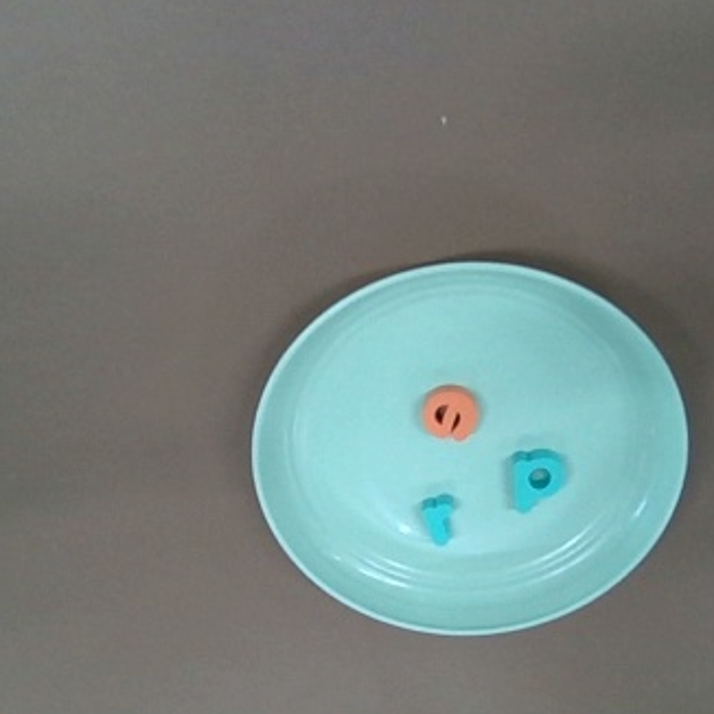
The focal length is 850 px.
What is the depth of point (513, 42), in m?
0.319
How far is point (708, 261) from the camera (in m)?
0.358
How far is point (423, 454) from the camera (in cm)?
41.0
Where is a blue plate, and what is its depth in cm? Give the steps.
Location: (570, 386)
Edges: (252, 448), (686, 448)
Span in pixels = 686 - 252 = 434 px
Actual span: about 19.6 cm
Distance = focal length * actual span / span in pixels = 850 * 19.6 / 434 = 38.4 cm
